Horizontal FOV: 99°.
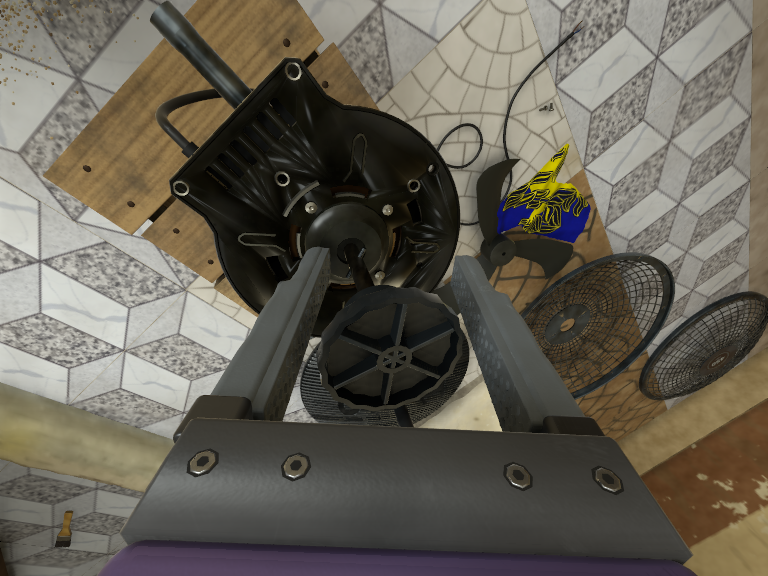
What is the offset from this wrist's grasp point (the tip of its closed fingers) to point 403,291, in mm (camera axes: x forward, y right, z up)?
(-69, 2, -12)

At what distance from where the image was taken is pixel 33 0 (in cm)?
40.7

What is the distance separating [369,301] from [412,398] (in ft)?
0.155

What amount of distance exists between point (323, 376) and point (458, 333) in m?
0.046

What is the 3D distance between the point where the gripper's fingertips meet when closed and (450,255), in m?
0.055

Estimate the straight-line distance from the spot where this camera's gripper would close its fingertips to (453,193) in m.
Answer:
0.058

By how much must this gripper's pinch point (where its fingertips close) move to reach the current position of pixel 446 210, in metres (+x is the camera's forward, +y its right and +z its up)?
(0.021, 0.032, 0.034)

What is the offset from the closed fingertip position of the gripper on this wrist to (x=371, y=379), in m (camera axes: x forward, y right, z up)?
(-0.051, -0.008, -0.044)

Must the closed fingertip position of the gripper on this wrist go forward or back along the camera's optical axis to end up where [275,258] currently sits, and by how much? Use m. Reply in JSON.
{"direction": "forward", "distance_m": 0.041}

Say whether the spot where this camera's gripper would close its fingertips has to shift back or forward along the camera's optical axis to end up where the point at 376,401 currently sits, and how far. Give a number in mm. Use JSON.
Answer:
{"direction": "back", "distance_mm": 48}

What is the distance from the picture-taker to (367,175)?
0.549 feet

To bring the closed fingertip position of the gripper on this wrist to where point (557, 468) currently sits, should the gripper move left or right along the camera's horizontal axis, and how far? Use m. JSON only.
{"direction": "right", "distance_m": 0.026}

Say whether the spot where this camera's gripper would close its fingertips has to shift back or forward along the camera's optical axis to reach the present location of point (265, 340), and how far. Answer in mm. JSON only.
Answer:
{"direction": "back", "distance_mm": 71}

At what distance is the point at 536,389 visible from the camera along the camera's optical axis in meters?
0.085

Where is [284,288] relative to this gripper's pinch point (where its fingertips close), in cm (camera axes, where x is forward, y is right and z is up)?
(-4.4, -4.2, -1.1)

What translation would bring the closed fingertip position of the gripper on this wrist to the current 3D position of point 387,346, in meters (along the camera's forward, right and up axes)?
(-0.063, -0.003, -0.030)

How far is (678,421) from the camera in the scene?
150.3cm

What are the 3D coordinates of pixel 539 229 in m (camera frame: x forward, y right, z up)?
(0.792, 0.378, 0.142)

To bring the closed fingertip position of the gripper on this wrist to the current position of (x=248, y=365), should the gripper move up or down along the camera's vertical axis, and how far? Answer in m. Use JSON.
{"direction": "down", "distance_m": 0.032}

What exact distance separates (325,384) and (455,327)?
1.81 inches
